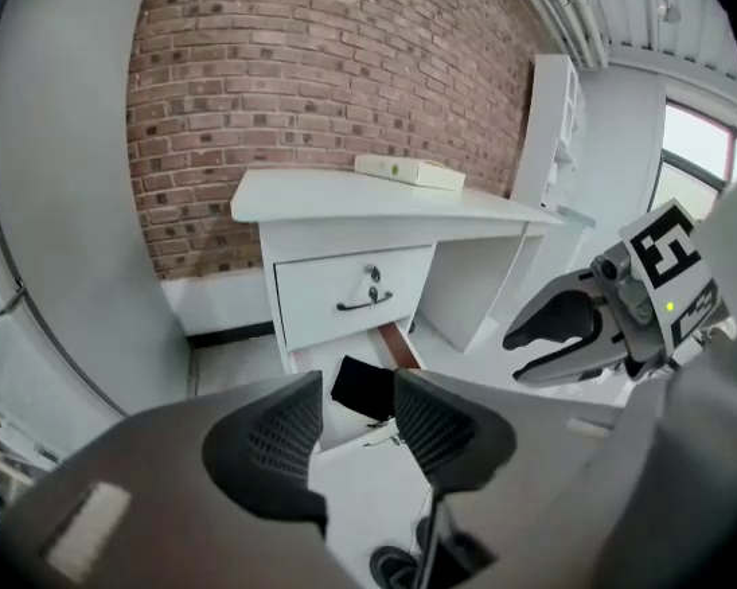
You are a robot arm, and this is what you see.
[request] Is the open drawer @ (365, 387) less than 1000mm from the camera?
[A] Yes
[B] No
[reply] A
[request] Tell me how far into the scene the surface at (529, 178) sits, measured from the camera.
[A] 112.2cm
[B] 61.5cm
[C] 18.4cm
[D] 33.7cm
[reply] A
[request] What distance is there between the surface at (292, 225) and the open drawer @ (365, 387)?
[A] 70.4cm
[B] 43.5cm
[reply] B
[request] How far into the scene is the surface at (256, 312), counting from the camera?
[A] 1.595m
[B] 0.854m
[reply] B
